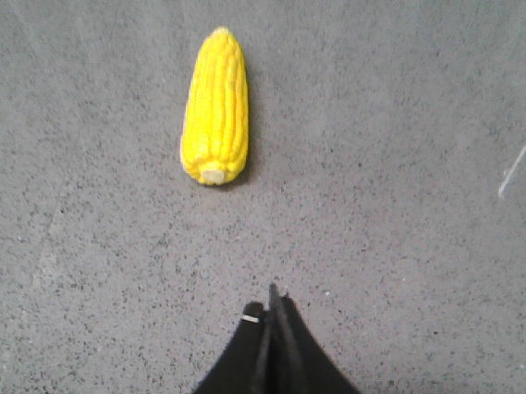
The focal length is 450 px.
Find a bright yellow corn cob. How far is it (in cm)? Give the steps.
Position in the image: (214, 142)
Endpoints: (188, 104), (247, 107)
Apparent size = sqrt((247 - 188)^2 + (107 - 104)^2) = 59 px
Actual size ≈ 4.7 cm
Distance from the camera = focal length * actual size / apparent size = 450 * 4.7 / 59 = 35.8 cm
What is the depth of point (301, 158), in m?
0.379
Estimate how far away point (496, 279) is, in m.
0.314
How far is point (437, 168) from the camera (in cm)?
37.3
